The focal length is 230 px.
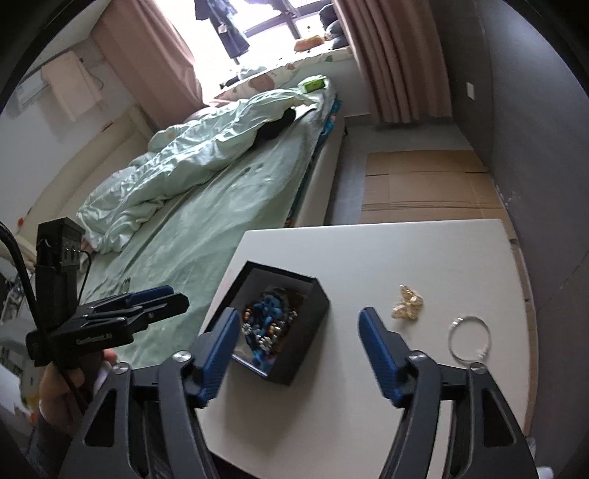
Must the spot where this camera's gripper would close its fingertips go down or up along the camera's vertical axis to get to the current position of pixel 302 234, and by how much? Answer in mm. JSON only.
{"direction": "up", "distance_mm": 68}

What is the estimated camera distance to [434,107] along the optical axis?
1092 mm

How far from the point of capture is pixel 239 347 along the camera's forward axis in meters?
0.265

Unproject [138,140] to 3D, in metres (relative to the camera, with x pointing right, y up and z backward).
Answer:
(-1.692, 1.205, -1.754)

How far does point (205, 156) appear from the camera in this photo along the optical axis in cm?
68.3

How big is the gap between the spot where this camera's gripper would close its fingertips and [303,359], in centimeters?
13.8

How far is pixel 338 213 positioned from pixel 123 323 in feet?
3.229

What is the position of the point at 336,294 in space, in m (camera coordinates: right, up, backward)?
(0.048, -0.051, -0.276)

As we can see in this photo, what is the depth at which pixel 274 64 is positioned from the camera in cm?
151.5

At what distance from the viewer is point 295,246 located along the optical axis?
0.353 meters

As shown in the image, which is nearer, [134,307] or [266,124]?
[134,307]

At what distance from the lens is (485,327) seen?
171mm

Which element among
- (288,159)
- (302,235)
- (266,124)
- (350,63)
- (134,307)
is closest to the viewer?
(134,307)

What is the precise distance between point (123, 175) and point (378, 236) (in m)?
1.478

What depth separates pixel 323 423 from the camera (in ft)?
0.606

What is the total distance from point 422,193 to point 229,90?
5.541 ft

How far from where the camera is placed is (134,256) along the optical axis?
0.582 m

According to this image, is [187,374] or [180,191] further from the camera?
[180,191]

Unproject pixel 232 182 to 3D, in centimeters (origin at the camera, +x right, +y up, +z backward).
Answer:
(-18.7, 20.2, -60.6)

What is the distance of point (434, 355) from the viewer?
7.25 inches

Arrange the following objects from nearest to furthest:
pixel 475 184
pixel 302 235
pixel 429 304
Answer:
1. pixel 429 304
2. pixel 302 235
3. pixel 475 184

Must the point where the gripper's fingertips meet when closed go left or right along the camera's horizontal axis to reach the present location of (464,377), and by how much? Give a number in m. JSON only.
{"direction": "right", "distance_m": 0.060}

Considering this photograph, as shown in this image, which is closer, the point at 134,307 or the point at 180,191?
the point at 134,307

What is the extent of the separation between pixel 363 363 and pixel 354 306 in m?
0.070

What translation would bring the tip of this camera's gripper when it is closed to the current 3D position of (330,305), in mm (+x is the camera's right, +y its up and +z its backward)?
(39, -26, -142)

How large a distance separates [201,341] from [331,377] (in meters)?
0.179

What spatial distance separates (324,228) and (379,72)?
4.434 ft
